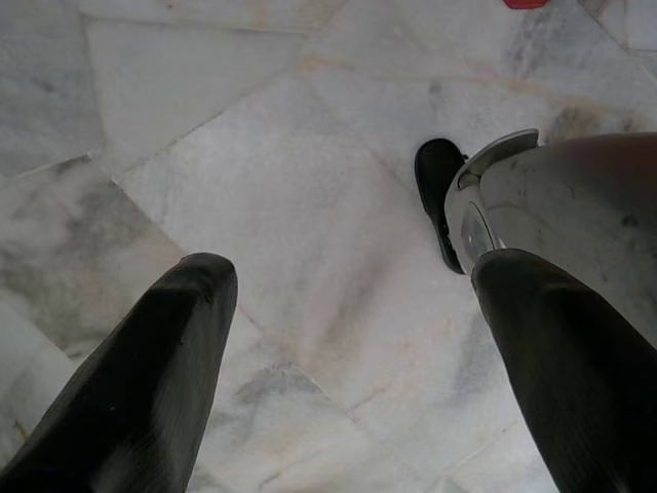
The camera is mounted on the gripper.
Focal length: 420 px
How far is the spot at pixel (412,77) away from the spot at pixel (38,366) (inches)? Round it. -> Looks like 31in.
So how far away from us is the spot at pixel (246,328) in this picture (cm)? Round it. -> Approximately 66cm.
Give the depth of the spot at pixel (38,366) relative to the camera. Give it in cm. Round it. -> 72cm or so.
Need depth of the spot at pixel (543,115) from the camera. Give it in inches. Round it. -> Around 22in.
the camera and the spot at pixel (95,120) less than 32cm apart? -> No
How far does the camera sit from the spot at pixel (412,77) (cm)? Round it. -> Roughly 57cm from the viewpoint.
